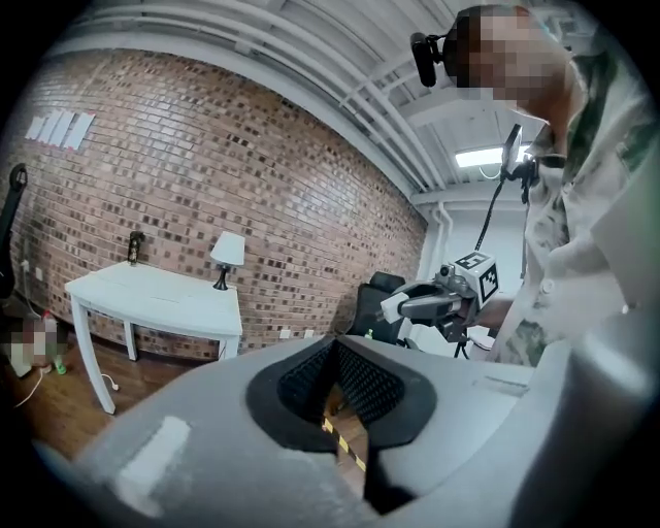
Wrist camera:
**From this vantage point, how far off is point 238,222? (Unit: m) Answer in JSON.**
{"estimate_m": 0.96}

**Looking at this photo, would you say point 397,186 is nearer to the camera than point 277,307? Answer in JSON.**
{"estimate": false}

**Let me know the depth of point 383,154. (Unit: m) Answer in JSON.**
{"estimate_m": 1.70}

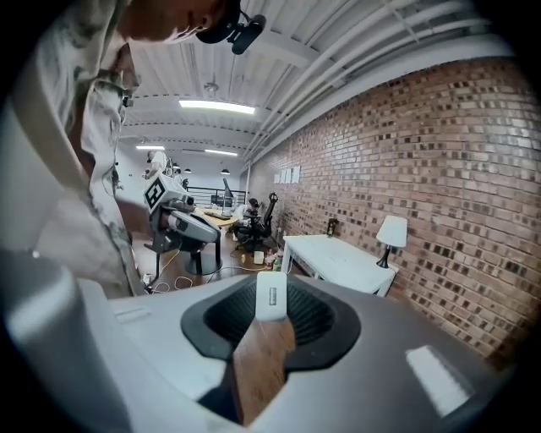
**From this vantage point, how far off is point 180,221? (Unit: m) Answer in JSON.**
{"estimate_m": 0.20}

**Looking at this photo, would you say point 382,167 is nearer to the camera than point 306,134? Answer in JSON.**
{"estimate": true}

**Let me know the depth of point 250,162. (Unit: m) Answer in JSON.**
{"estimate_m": 4.93}

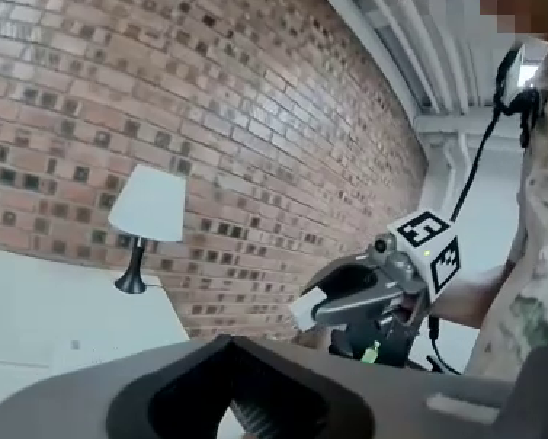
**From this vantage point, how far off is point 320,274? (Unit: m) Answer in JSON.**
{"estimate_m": 0.29}

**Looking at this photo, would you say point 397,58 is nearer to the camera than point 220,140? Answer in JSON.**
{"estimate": false}

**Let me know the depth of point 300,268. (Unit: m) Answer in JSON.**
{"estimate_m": 1.21}

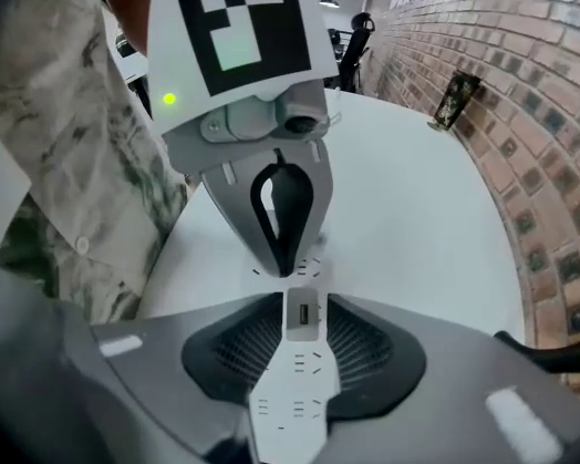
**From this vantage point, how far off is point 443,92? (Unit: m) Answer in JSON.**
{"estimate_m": 0.34}

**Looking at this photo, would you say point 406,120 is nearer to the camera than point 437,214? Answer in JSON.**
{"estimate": false}

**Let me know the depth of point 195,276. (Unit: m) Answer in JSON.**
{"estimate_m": 0.18}

